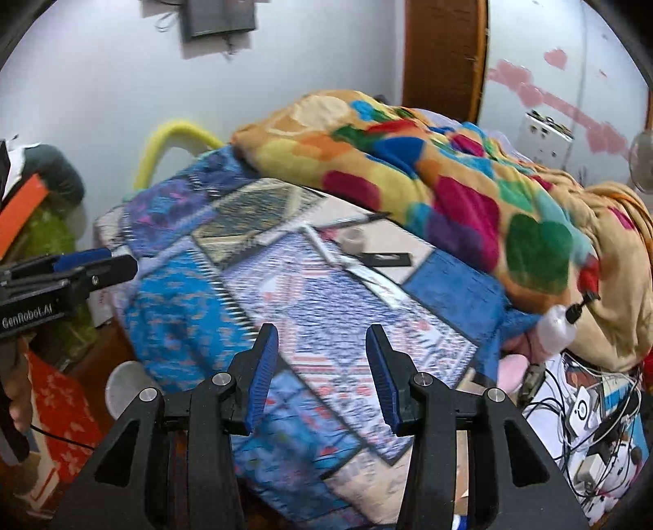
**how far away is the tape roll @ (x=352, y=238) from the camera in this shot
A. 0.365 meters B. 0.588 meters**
A.

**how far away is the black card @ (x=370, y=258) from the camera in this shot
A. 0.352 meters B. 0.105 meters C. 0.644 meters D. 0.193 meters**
A.

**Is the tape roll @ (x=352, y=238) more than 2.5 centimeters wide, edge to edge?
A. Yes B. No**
A.

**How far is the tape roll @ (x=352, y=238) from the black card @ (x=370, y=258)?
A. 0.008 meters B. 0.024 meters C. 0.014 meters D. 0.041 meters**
D.

